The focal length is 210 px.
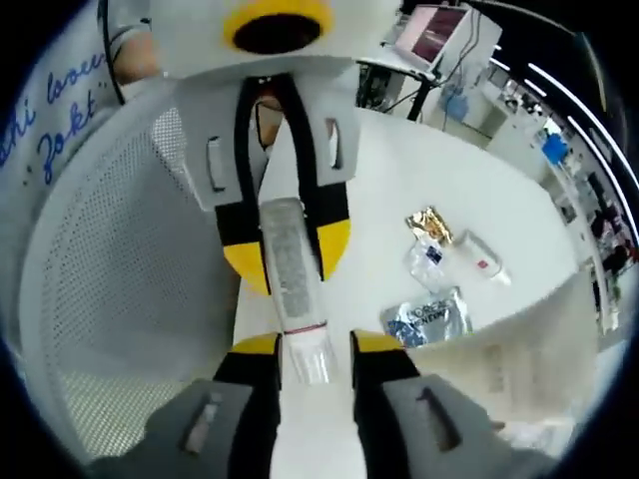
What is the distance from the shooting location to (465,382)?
60 mm

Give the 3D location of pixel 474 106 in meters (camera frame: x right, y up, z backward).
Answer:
(2.327, 1.963, -1.972)

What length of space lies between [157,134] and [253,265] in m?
0.175

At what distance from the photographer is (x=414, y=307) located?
20.0cm

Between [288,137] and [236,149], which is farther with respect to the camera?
[288,137]

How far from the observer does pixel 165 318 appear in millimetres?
159

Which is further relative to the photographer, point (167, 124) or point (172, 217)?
point (172, 217)

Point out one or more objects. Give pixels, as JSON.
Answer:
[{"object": "computer screen", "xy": [432, 30]}]

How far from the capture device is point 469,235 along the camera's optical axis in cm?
23.2

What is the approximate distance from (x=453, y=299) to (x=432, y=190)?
0.600 ft

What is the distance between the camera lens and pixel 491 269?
0.220 meters

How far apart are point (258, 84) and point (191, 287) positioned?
20.7 centimetres

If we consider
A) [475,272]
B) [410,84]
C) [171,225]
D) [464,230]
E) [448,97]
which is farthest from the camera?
[448,97]

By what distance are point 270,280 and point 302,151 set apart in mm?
75

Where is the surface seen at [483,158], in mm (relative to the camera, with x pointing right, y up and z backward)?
(472, 229, -425)

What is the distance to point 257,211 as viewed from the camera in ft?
0.346

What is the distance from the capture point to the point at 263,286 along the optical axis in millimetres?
124

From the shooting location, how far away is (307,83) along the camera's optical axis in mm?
77
